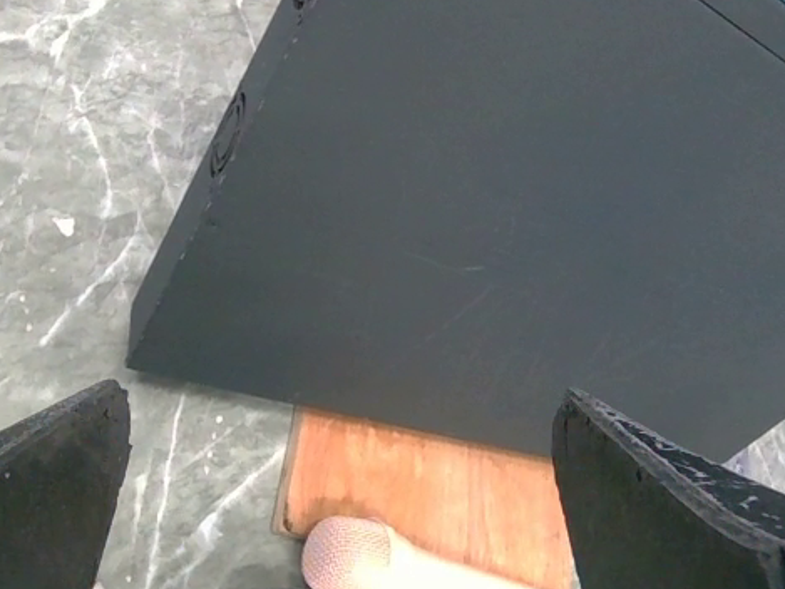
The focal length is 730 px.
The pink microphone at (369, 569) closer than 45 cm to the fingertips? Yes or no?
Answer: yes
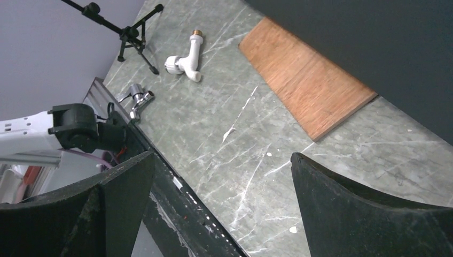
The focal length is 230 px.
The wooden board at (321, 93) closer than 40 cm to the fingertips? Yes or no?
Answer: yes
